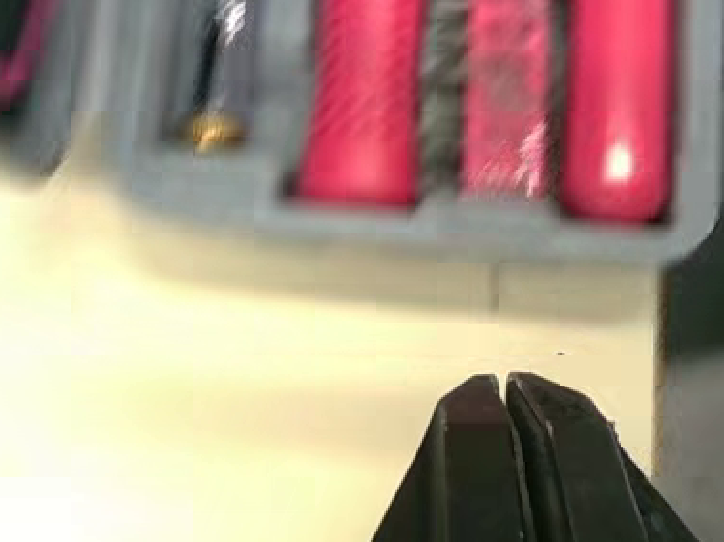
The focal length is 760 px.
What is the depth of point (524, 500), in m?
0.070
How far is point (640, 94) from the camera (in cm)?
15.3
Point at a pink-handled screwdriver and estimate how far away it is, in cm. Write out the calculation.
Location: (617, 125)
Endpoints: (571, 43), (673, 46)
Apparent size = sqrt((673 - 571)^2 + (46 - 43)^2) = 102 px
Actual size ≈ 2.2 cm
Depth = focal length * actual size / apparent size = 760 * 2.2 / 102 = 16.4 cm
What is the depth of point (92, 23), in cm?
14.4
